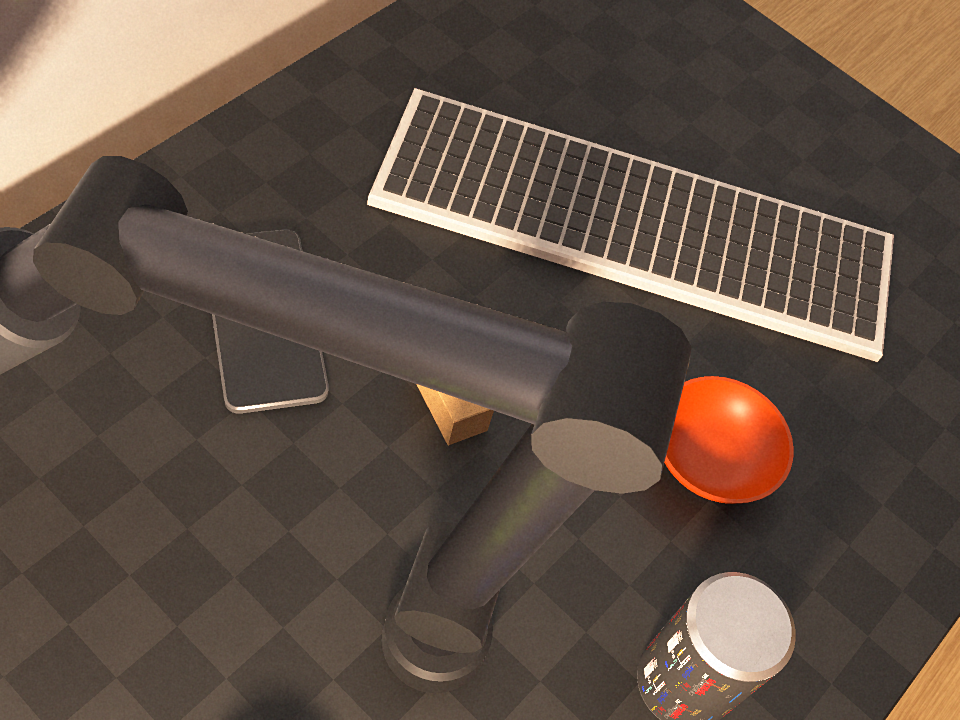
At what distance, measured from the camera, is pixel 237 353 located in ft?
2.816

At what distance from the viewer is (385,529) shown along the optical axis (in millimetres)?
812

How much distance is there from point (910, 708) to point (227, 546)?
1002 millimetres

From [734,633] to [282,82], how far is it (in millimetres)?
612

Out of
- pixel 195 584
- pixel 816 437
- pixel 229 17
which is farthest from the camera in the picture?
pixel 229 17

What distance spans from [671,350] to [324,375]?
0.440 m

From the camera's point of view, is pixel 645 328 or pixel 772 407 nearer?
pixel 645 328

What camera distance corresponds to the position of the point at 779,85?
3.614ft

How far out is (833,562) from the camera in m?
0.849

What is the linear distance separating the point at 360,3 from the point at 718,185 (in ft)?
1.376

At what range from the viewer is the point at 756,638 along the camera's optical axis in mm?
679

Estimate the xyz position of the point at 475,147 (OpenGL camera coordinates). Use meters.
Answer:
(-0.004, 0.179, -0.984)

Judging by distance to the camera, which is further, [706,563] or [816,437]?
[816,437]

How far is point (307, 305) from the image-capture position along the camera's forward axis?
50.8 centimetres

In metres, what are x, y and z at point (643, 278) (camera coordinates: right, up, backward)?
(0.132, 0.066, -0.942)

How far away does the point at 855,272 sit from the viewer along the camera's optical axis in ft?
3.192

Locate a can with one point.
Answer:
(716, 649)

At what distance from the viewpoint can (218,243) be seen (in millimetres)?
533
